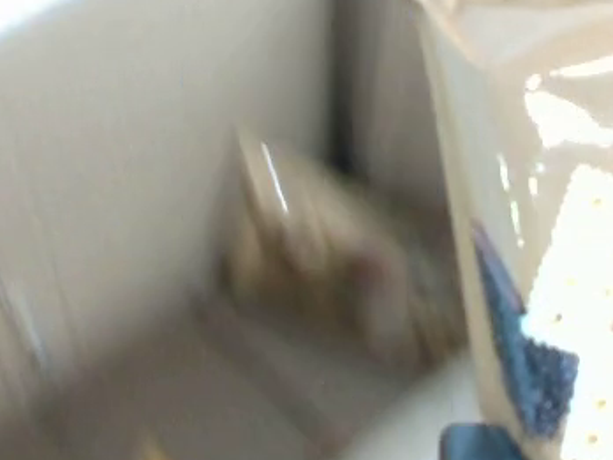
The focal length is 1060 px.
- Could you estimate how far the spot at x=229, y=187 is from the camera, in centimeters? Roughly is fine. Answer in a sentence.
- The spot at x=229, y=187 lies at roughly 46 cm from the camera.
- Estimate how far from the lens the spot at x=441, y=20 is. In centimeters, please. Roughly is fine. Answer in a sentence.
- The spot at x=441, y=20 sits 11 cm from the camera.
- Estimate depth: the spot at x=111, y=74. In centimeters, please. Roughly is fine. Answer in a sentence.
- In camera coordinates, the spot at x=111, y=74 has a depth of 37 cm.
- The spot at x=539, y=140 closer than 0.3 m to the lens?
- Yes.
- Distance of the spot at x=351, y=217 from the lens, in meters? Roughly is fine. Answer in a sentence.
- Measured from the camera, the spot at x=351, y=217 is 0.48 m away.
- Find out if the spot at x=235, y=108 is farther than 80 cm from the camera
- No.
